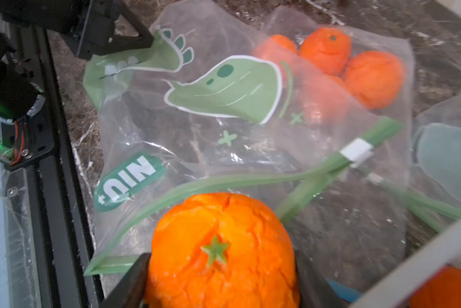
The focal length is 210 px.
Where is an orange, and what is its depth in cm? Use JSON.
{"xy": [222, 283], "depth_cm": 7.2}
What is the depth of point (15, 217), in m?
0.27
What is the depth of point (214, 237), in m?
0.08
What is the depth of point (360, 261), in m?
0.24
